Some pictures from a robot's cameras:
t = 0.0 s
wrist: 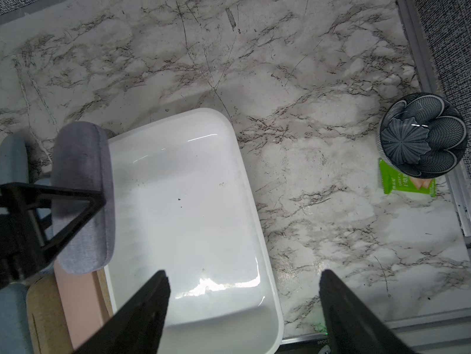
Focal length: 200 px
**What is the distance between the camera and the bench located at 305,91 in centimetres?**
35.7 cm

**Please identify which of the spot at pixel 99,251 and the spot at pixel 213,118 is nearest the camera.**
the spot at pixel 99,251

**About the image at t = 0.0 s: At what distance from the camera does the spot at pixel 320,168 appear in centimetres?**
34.6 cm

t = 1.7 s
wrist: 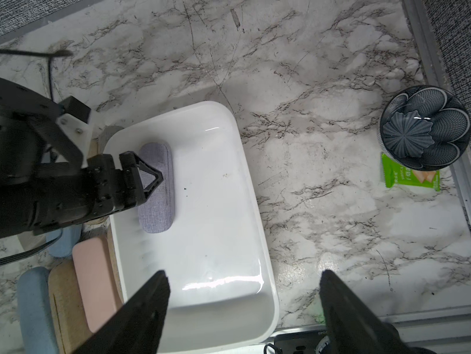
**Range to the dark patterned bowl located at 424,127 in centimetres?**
30.3 cm

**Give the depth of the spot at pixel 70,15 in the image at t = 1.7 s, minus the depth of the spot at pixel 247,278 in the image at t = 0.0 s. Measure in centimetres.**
13.1 cm

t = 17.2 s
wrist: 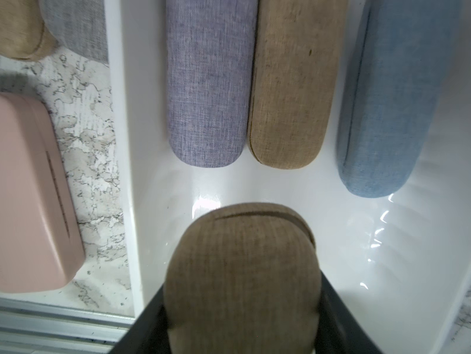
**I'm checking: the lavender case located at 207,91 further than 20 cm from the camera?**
no

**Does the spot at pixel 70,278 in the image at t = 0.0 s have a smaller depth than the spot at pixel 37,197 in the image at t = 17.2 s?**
no

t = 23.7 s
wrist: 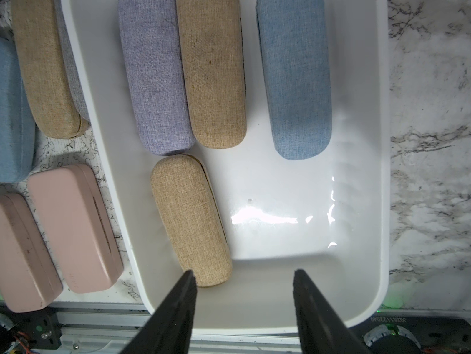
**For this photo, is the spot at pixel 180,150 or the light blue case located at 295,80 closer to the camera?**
the light blue case located at 295,80

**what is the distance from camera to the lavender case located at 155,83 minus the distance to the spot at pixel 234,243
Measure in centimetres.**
-6.5 cm

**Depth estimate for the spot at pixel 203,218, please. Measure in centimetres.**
23.0 cm

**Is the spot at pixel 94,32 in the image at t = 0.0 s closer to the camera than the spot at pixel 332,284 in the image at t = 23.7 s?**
no

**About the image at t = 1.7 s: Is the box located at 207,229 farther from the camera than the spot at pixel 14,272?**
no

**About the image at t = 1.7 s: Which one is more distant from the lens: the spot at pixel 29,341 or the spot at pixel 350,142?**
the spot at pixel 29,341

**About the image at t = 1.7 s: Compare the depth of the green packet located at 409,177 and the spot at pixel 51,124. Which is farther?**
the green packet located at 409,177

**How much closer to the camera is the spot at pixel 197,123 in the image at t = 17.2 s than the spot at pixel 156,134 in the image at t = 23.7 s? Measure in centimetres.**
7.1 cm

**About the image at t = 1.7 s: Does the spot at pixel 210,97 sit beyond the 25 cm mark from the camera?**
yes

